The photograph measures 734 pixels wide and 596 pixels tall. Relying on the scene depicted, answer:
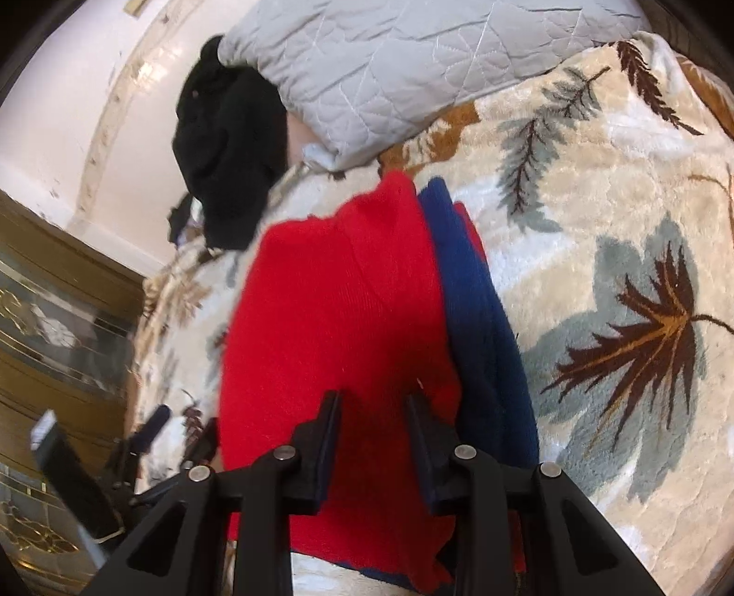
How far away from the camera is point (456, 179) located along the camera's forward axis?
21.4cm

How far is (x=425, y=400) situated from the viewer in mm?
102

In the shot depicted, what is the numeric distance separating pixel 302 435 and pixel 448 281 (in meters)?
0.098

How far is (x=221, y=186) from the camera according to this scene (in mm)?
413

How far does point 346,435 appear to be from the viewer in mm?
119

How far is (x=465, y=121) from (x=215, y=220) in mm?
441

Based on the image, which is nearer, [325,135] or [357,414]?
[357,414]

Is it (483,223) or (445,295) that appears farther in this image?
(483,223)

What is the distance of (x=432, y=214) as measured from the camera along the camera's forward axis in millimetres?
166

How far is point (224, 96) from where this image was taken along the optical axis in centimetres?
41.0

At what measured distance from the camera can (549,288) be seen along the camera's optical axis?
0.454 ft

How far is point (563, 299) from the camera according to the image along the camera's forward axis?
5.15 inches

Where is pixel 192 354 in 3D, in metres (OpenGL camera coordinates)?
(-0.269, -0.081, -0.376)

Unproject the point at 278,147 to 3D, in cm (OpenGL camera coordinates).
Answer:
(-14.7, 25.5, -41.6)

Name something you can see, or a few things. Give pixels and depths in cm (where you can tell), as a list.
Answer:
- red garment (331, 311): 15.2 cm
- wooden cabinet (47, 343)

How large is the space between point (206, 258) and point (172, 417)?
296 millimetres

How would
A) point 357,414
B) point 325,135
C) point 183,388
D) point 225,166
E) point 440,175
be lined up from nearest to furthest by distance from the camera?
point 357,414
point 440,175
point 325,135
point 183,388
point 225,166

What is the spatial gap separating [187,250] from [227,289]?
0.687ft
